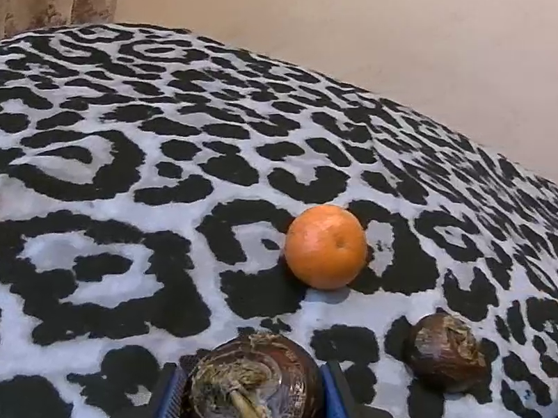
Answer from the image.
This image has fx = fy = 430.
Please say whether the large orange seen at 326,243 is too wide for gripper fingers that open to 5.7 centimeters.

no

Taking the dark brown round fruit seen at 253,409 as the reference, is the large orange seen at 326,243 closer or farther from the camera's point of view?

farther

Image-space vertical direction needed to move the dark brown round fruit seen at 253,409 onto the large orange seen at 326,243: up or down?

up

